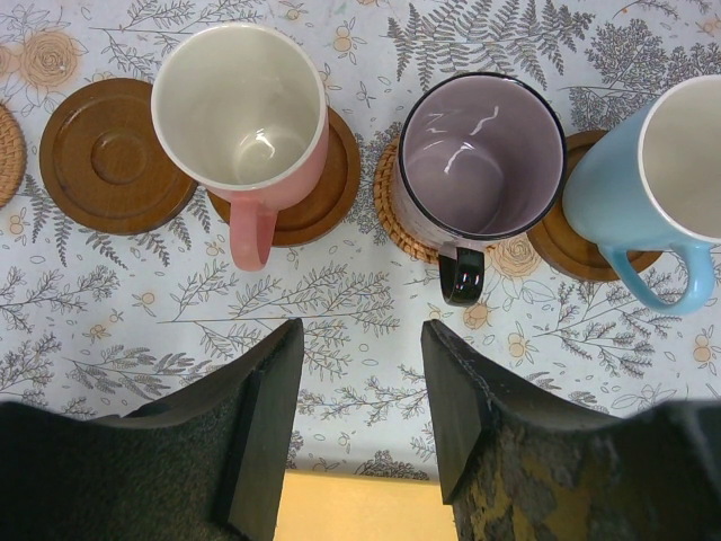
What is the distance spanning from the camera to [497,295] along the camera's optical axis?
317 mm

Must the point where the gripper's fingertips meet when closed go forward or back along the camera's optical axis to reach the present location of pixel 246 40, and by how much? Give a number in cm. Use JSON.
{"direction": "forward", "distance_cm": 6.5}

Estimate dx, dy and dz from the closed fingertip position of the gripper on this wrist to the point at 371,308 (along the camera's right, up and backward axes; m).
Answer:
(0.005, -0.005, -0.165)

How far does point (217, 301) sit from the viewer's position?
311 mm

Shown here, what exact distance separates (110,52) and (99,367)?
227 millimetres

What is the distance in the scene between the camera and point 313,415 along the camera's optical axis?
0.309m

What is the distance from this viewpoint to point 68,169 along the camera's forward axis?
0.303 m

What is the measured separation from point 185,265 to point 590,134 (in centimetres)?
30.6

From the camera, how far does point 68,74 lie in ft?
1.034

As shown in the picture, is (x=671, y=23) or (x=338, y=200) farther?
(x=671, y=23)

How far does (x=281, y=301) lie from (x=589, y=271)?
0.720ft

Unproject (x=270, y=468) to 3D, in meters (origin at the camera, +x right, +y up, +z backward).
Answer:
(-0.022, -0.044, -0.101)

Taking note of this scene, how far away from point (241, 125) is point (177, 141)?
0.259ft

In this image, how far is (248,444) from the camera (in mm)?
82

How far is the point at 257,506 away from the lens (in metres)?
0.090

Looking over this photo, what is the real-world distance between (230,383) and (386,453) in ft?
0.809

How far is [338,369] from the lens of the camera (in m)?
0.311

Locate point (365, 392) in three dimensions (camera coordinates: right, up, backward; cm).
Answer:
(0.1, -8.2, -31.1)

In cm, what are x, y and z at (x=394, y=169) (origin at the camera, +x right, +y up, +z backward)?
(1.7, 6.0, -24.8)

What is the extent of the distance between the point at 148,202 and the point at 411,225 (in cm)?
18.2

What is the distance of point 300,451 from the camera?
30.7cm

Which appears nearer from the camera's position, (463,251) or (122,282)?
(463,251)

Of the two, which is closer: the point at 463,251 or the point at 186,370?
the point at 463,251

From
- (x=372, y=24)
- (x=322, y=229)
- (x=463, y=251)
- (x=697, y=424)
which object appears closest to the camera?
(x=697, y=424)

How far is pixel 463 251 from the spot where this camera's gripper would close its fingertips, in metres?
0.105

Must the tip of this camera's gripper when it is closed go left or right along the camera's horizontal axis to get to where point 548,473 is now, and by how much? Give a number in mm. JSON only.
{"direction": "right", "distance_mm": 22}

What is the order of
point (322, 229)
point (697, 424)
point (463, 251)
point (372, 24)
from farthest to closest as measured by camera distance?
1. point (372, 24)
2. point (322, 229)
3. point (463, 251)
4. point (697, 424)
